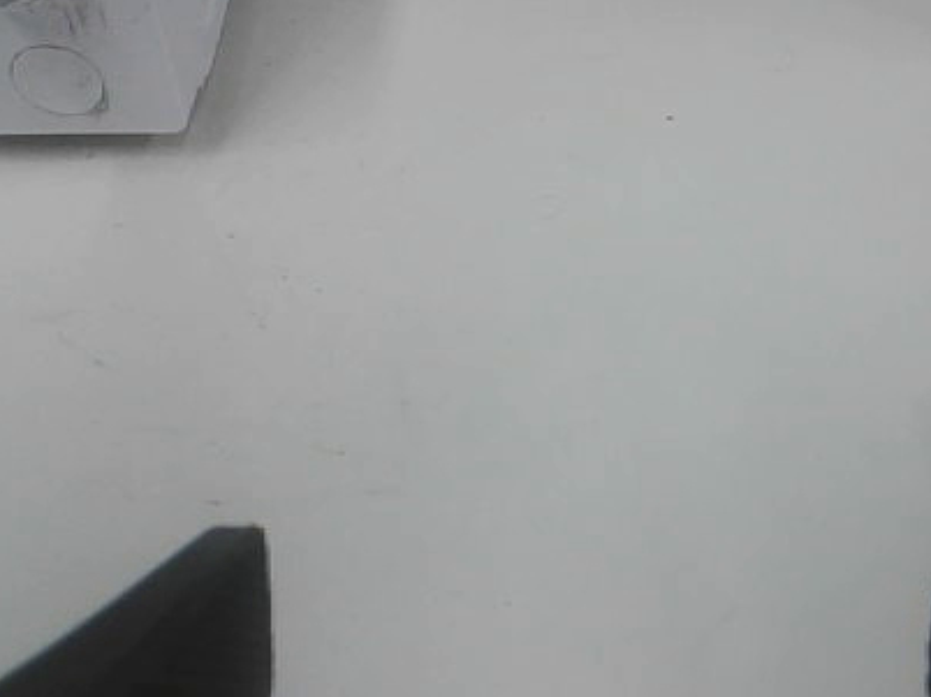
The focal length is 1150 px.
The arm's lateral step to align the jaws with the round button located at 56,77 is 0.219 meters left.
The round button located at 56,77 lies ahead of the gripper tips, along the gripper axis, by 0.388 meters.
